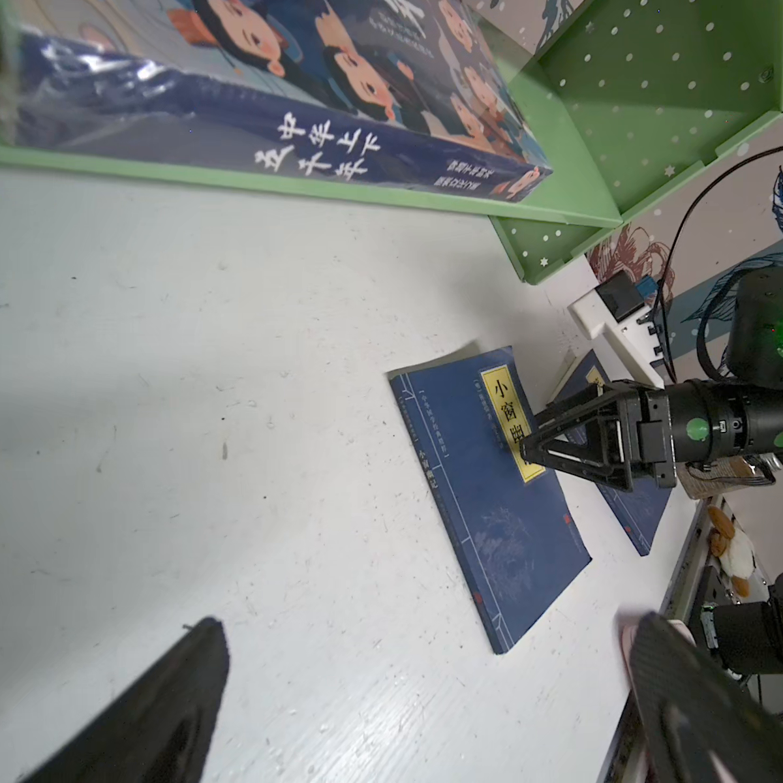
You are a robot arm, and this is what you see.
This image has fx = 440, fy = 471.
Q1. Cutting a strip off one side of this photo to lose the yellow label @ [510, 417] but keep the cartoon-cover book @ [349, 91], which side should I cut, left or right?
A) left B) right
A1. B) right

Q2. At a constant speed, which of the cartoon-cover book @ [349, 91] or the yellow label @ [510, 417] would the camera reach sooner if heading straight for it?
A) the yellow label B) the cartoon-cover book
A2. B) the cartoon-cover book

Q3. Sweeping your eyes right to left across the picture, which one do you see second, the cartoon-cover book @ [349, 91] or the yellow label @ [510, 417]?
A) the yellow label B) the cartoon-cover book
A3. B) the cartoon-cover book

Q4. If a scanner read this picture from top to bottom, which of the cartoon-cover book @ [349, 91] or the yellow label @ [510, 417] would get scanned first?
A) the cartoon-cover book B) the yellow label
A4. A) the cartoon-cover book

